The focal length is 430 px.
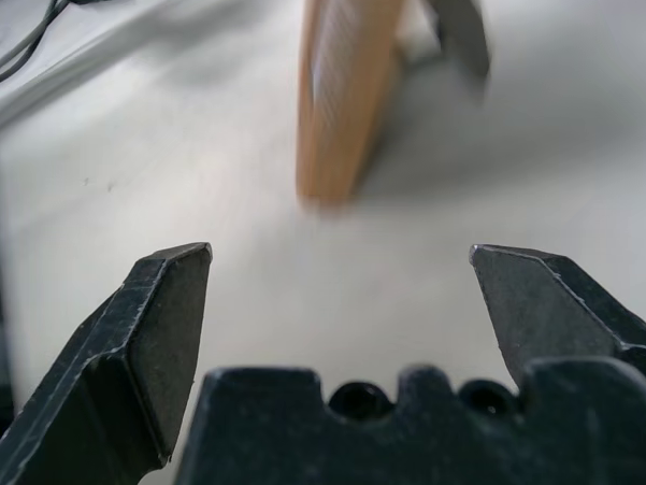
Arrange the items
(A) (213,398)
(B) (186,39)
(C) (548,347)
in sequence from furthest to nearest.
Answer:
1. (B) (186,39)
2. (C) (548,347)
3. (A) (213,398)

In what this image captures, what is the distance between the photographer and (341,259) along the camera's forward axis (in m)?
0.19

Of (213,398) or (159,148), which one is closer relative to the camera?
(213,398)

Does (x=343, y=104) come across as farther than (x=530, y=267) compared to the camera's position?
Yes

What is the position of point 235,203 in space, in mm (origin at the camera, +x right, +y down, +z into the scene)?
(-48, -21, 231)

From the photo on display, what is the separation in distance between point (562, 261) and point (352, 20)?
115mm

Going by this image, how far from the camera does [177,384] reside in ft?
0.24

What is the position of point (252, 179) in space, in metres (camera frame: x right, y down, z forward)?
(-0.040, -0.036, 0.239)

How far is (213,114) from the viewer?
286 millimetres

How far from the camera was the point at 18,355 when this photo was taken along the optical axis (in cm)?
20.8

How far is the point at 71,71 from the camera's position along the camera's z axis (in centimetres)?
36.9

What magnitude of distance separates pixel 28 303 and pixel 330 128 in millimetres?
191

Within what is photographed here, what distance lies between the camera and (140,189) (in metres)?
0.26

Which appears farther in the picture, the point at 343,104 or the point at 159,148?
the point at 159,148

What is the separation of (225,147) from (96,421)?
225 mm

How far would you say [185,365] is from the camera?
0.257 ft

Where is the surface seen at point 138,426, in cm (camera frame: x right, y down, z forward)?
(-2.8, 2.8, 6.3)

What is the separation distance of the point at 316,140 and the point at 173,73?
0.20 metres

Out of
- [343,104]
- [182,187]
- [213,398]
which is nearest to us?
[213,398]

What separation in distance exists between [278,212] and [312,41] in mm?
84

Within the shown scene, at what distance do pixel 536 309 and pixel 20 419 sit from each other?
0.271ft

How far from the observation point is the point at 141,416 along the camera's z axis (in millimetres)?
62

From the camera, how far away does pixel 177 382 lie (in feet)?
0.24
